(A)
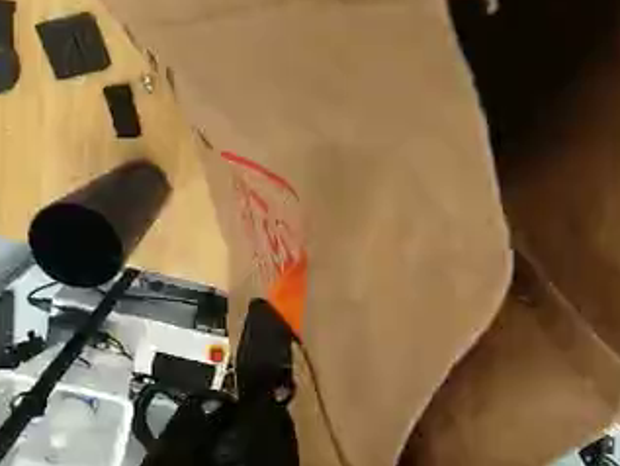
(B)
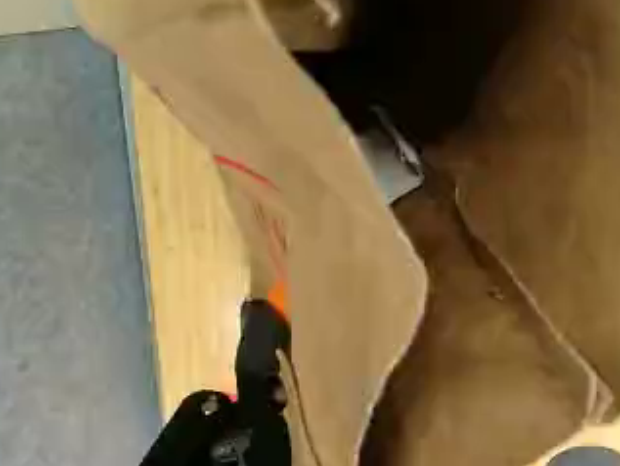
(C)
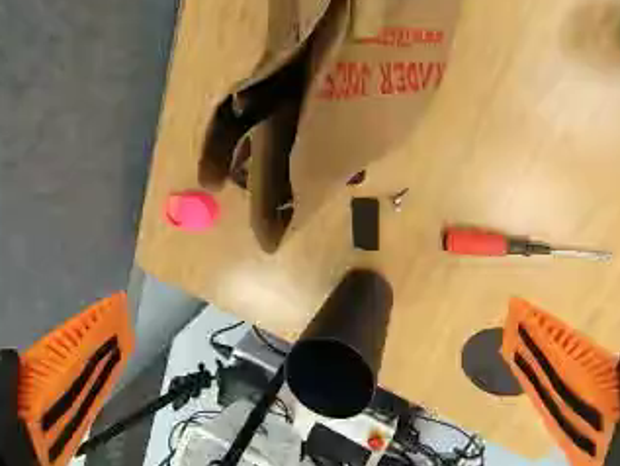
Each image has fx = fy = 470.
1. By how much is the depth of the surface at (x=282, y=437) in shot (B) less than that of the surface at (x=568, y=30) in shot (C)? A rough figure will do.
31 cm.
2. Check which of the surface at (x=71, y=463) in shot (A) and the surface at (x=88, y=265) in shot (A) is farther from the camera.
The surface at (x=71, y=463) in shot (A).
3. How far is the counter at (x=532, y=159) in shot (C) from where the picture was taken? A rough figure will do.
48 cm.
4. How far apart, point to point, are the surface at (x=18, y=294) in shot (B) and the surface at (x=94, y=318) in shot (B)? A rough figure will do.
11 cm.
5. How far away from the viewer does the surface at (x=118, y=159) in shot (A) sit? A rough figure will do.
57 cm.
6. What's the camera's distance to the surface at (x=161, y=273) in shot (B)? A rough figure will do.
50 cm.
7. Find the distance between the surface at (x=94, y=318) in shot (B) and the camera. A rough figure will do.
46 cm.
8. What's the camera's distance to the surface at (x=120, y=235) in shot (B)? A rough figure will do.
49 cm.
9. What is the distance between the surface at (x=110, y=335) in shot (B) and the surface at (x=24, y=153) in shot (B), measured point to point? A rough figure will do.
23 cm.
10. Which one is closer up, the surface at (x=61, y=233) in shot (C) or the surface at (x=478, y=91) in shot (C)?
The surface at (x=478, y=91) in shot (C).
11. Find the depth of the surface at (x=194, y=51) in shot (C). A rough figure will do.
55 cm.
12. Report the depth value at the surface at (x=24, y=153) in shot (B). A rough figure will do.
34 cm.
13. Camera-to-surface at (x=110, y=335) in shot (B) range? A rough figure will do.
50 cm.
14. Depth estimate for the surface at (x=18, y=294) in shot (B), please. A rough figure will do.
36 cm.
